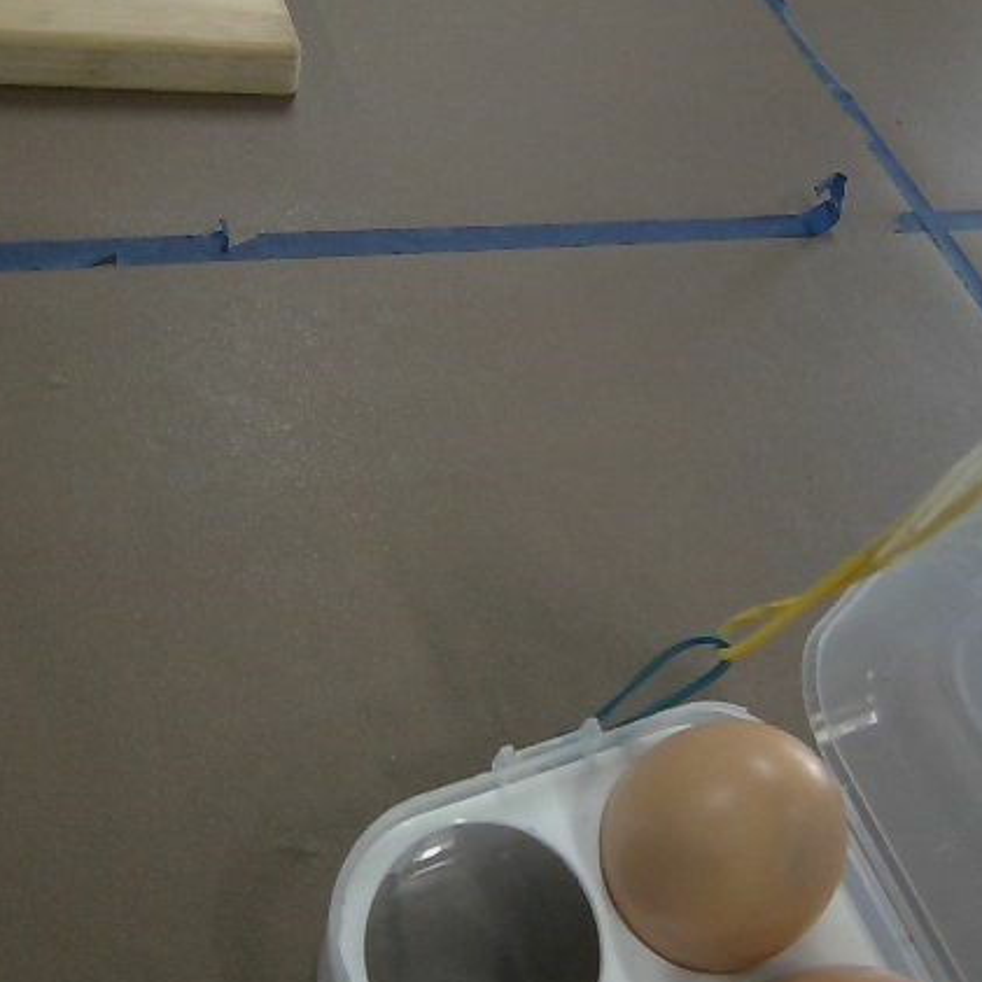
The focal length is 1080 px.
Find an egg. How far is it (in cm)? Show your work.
Pixel: (726, 826)
Edge pixels: (634, 933), (812, 754)
Span in pixels = √((812 - 634)² + (933 - 754)²) = 252 px
Physical span ≈ 4.6 cm
Depth = focal length × physical span / span in pixels = 1080 × 4.6 / 252 = 19.7 cm
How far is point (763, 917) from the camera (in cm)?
18.9
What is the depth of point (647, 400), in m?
0.32
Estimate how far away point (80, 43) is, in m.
0.30
